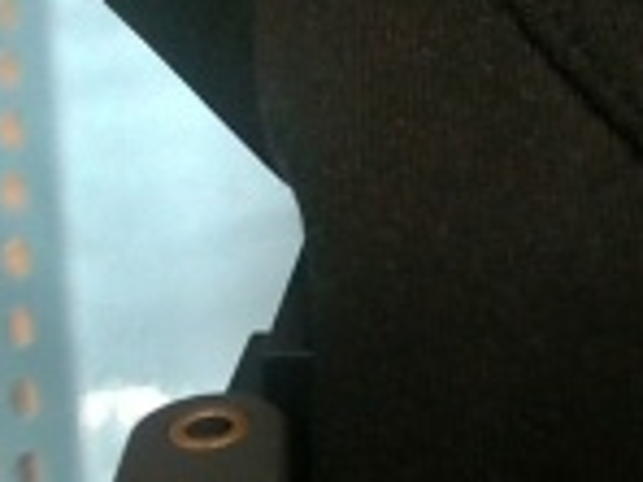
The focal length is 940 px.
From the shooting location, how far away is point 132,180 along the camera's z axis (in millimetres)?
221

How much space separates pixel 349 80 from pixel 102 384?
0.148 m

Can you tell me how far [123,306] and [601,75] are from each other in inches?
6.33

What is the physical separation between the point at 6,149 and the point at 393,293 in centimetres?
16.0

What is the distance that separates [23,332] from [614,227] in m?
0.160

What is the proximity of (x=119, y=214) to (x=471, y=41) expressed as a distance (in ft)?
0.520

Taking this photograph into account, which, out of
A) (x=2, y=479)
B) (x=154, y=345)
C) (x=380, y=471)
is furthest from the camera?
(x=154, y=345)

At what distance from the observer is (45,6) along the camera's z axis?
9.40 inches

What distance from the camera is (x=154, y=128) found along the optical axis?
0.223 m

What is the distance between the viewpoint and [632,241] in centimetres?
6.4

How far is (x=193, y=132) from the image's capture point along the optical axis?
8.69 inches

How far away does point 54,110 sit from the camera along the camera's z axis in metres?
0.229

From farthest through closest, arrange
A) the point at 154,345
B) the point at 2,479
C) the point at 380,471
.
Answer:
1. the point at 154,345
2. the point at 2,479
3. the point at 380,471

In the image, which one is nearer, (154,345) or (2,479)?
(2,479)

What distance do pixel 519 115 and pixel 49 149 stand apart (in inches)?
6.85

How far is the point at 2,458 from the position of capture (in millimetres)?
186

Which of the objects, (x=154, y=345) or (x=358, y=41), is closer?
(x=358, y=41)

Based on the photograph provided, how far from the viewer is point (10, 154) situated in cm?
21.3

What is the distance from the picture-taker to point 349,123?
0.243 ft

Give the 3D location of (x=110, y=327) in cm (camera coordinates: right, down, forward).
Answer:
(-4.4, 1.9, 21.1)

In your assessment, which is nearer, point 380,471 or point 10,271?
point 380,471

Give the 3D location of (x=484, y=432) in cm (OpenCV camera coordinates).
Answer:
(1.2, 1.4, 6.6)

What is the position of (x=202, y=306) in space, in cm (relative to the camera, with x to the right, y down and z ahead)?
(-2.5, 1.4, 20.9)
